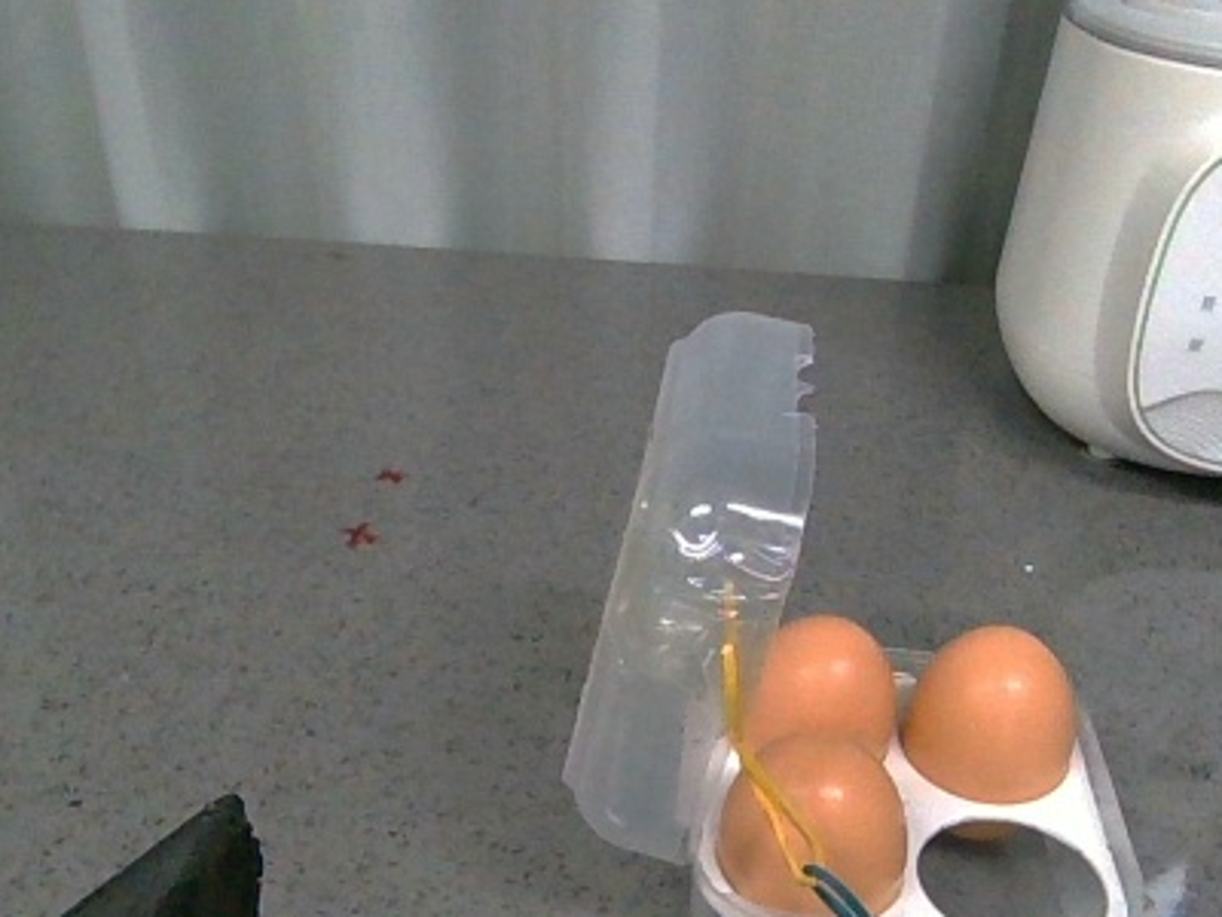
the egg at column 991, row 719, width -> 40 mm
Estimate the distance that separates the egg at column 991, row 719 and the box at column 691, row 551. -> 110 mm
